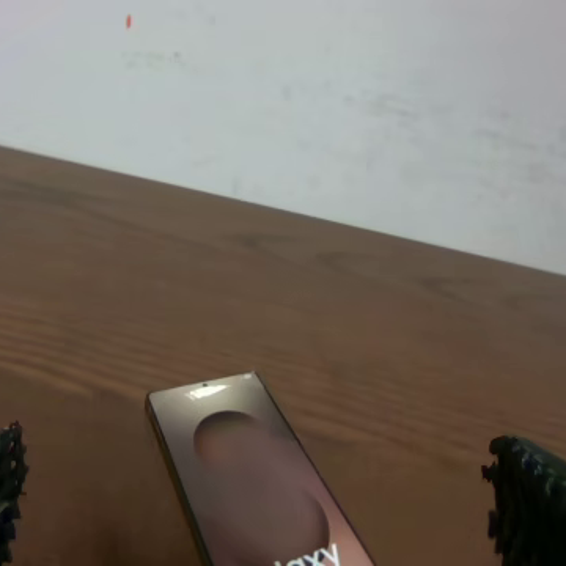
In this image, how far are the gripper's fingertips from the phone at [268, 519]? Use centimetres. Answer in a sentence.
The phone is located 18.7 cm from the end effector's fingertips.
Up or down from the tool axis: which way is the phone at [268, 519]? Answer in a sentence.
For pointing at the phone at [268, 519], the required vertical shift in the end effector's frame is down.
